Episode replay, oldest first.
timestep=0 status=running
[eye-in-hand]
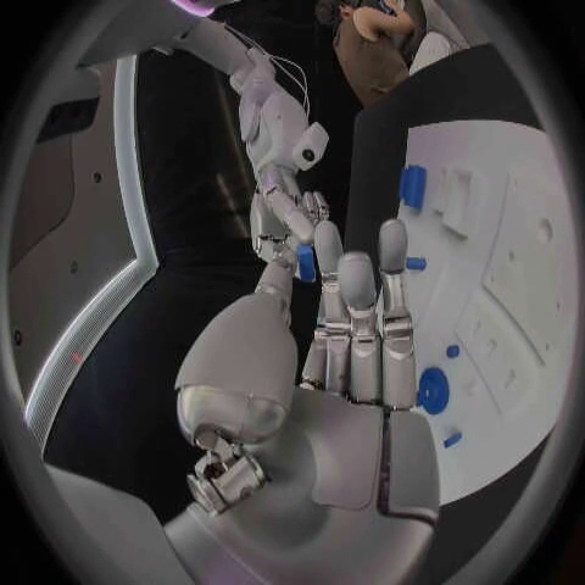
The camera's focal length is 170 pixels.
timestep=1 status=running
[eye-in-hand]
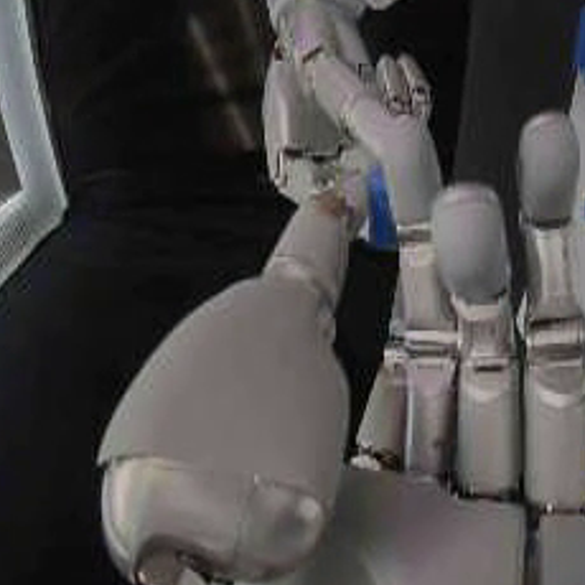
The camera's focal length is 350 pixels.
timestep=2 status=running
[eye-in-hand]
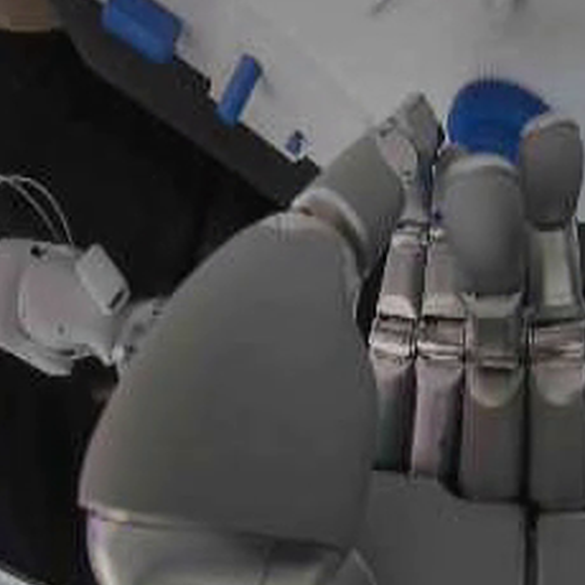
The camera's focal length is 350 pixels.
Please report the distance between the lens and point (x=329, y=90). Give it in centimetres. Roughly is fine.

approximately 20 cm

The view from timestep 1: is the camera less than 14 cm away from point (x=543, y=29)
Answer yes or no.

no

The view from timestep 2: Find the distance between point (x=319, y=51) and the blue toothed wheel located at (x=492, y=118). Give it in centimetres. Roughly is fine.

approximately 10 cm

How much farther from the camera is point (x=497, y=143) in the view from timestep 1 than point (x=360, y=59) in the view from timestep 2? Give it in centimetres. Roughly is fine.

25 cm

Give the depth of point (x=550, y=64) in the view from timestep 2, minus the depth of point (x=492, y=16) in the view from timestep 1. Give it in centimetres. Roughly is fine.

-30 cm

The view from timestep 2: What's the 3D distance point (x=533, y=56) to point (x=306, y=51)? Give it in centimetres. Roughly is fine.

approximately 12 cm

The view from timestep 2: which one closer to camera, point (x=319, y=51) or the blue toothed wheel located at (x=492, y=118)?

the blue toothed wheel located at (x=492, y=118)

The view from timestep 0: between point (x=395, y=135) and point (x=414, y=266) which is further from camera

point (x=395, y=135)

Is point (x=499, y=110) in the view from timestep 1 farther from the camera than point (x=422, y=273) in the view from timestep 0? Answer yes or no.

yes

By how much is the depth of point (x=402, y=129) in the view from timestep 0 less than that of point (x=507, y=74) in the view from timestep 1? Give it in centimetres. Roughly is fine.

13 cm

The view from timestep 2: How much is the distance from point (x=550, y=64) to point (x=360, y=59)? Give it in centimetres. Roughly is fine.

approximately 10 cm

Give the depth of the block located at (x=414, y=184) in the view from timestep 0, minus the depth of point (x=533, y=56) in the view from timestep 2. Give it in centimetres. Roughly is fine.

10 cm

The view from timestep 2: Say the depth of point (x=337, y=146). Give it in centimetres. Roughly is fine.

approximately 26 cm

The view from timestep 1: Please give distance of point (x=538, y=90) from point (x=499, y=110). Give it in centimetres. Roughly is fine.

approximately 11 cm

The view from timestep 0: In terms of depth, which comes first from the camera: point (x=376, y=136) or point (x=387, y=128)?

point (x=387, y=128)

